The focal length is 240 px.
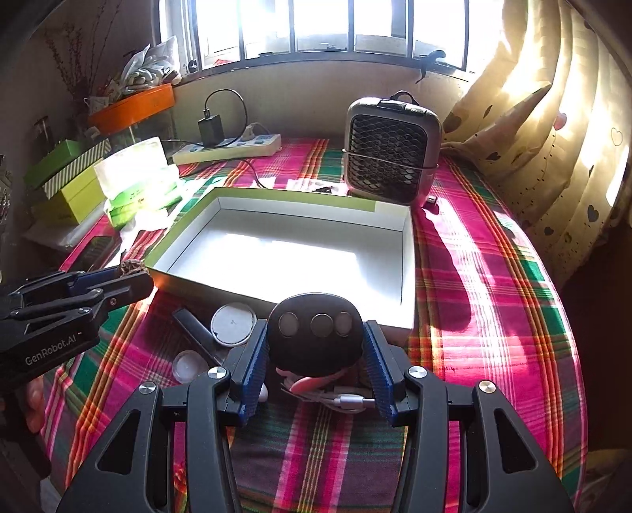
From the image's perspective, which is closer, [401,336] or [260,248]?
[401,336]

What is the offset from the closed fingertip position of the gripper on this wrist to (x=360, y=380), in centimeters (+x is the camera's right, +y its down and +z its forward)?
(3.2, 4.5, 2.6)

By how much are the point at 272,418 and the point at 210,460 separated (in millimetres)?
113

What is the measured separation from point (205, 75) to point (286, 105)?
26.6 centimetres

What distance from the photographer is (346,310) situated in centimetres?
11.0

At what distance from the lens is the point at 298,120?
1.752ft

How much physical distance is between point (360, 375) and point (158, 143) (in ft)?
1.424

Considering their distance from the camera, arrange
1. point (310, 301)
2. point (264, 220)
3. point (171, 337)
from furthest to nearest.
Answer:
point (264, 220) > point (171, 337) > point (310, 301)

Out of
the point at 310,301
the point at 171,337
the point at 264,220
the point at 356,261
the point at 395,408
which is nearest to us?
the point at 395,408

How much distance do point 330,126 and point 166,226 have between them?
450 mm

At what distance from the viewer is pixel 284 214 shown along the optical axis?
11.22 inches

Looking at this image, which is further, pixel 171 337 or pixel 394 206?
pixel 394 206

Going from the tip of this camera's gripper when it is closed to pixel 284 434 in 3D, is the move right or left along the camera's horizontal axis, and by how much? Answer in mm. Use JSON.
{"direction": "left", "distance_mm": 20}

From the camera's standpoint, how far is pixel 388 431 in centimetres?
12.8

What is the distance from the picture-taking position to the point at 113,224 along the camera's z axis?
28.0cm

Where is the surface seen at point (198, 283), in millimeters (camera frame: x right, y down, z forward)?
(-89, 14, 173)

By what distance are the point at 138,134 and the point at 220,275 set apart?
0.557 meters

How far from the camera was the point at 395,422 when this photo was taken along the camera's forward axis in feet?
0.205

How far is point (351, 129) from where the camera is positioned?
0.254 meters

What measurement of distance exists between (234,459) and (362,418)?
0.091 metres

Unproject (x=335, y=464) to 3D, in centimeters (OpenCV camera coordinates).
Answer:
(1.4, 12.6, 11.5)

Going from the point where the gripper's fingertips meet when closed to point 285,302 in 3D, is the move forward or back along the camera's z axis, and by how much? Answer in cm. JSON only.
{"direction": "back", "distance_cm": 1.9}

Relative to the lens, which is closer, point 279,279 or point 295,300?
point 295,300

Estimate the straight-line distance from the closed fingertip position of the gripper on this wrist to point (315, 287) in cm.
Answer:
8.4

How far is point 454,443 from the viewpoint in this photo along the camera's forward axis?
11.2cm

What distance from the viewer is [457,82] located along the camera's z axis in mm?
369

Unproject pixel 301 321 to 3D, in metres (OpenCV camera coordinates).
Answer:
(-0.006, 0.025, 0.107)
